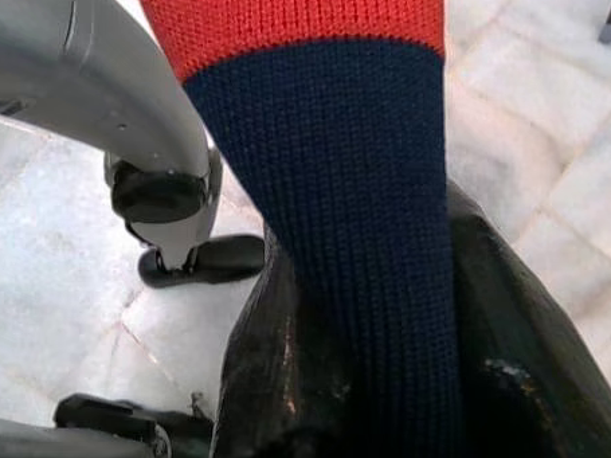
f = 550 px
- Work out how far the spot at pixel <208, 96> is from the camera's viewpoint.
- ~2.4 in
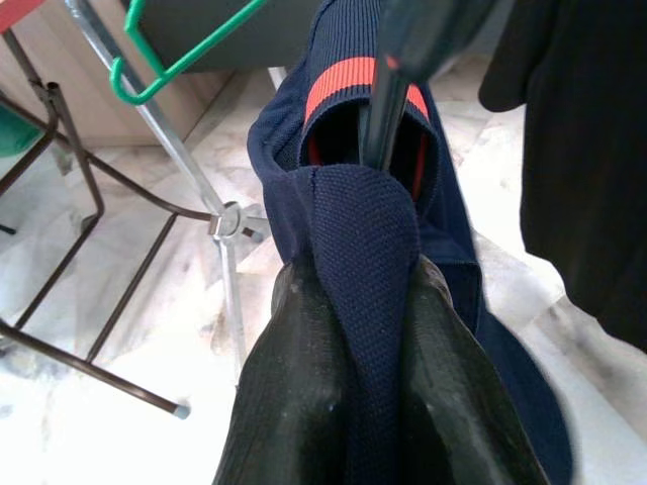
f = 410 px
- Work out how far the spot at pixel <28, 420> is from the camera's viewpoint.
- ~34.7 in
